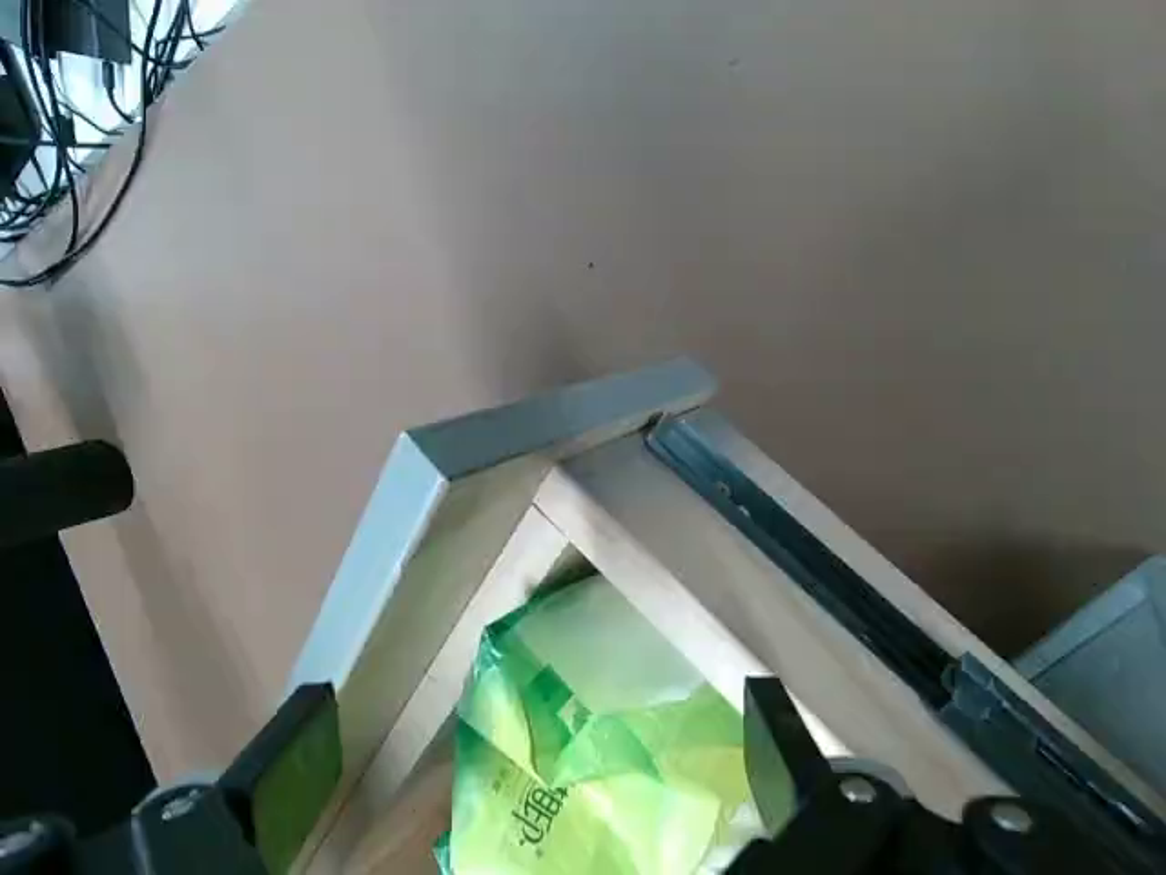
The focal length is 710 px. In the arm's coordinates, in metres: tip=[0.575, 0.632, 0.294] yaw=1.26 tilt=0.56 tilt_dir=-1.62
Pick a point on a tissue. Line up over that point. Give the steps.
Tissue: pixel (585, 728)
Spot straight below the gripper: (642, 602)
Gap right in the image ≈ -0.003 m
Gap up in the image ≈ -0.026 m
Image right, in the arm's axes = (cos(yaw), sin(yaw)) = (cos(1.26), sin(1.26)) = (0.306, 0.952)
Image up, in the arm's axes = (-sin(yaw), cos(yaw)) = (-0.952, 0.306)
Move = gap right · image right + gap up · image up = -0.003 · (0.306, 0.952) + (-0.026) · (-0.952, 0.306) = (0.024, -0.011) m
New position = tip + move = (0.575, 0.632) + (0.024, -0.011) = (0.599, 0.621) m
Length of the move = √(0.024² + (-0.011)²) = 0.026 m
Lined up before the move (within 0.02 m)? 0.026 ≥ 0.02, so no
